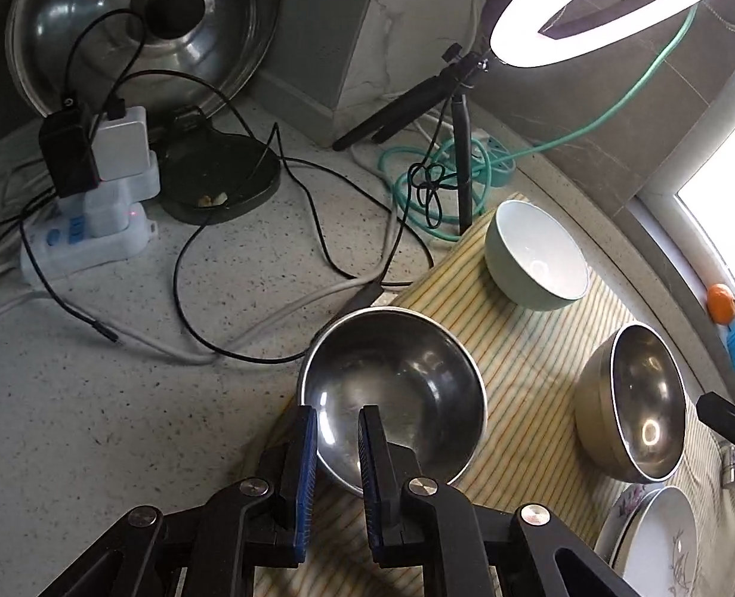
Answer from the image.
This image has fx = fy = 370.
Camera-to-steel bowl near (x=392, y=389) range? Give it in cm. Leave out the unit.
21.9
Camera-to-spot at (x=491, y=363) range? Give it in cm. Leave out the unit.
28.9
Camera-to-spot at (x=51, y=510) range? Give it in cm. Leave out the unit.
14.7
Camera-to-spot at (x=284, y=504) range? Give it in cm. Leave out the unit.
7.0
Camera-to-spot at (x=169, y=226) range? Give it in cm. Leave out the unit.
29.5
